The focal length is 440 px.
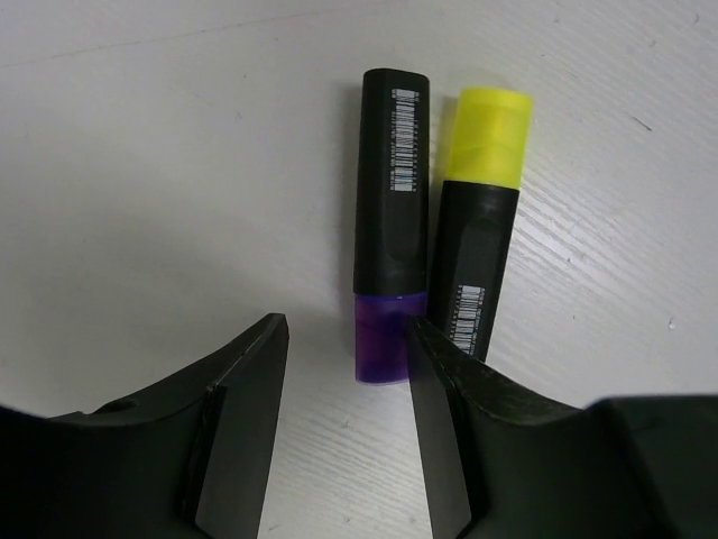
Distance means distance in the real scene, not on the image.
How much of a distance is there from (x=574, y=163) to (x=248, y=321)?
138 mm

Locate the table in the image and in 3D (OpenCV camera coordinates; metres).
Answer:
(169,170), at (-0.067, -0.037, 0.152)

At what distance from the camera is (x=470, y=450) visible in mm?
62

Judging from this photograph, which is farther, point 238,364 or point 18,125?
point 18,125

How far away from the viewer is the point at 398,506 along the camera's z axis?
0.18 meters

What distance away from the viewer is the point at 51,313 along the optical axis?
0.15 metres

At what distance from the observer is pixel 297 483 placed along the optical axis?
6.70 inches

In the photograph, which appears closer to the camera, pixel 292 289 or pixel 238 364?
pixel 238 364

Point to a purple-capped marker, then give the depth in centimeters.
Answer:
(390, 213), 14.9 centimeters

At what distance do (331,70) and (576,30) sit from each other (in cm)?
9.3

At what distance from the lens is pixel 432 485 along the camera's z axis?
0.10 metres

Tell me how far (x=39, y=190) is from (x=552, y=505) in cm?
17.4

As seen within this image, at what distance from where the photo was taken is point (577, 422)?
38 mm

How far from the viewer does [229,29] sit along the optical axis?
0.15 m

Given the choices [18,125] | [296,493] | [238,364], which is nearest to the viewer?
[238,364]

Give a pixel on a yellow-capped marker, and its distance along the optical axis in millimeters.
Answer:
(476,224), 152 millimeters

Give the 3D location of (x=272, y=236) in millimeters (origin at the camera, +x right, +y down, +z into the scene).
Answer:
(-33, -14, 159)

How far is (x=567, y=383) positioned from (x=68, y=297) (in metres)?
0.19

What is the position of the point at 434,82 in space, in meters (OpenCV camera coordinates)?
(0.026, -0.070, 0.159)

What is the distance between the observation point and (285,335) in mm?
150
